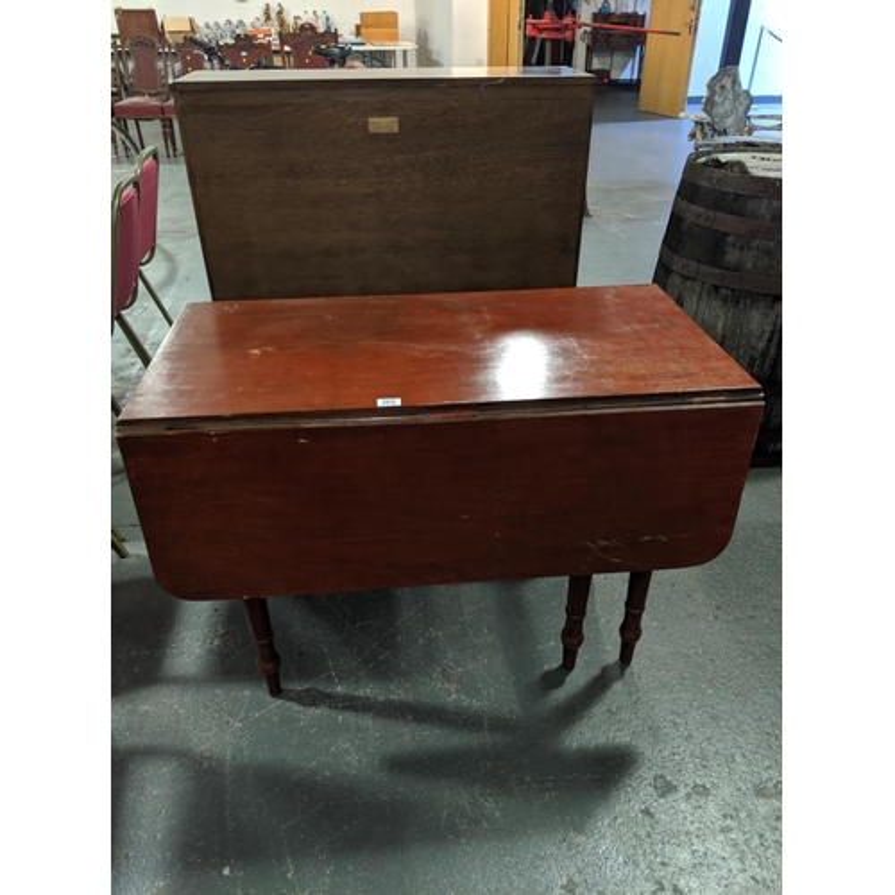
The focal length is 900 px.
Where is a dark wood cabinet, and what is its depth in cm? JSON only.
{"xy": [385, 179], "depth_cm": 193.9}
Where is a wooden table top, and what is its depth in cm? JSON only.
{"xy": [430, 355], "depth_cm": 163.6}
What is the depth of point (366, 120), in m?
1.873
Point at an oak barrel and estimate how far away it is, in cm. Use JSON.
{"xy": [733, 265], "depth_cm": 225.7}
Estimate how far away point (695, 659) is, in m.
1.988
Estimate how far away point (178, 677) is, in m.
1.954
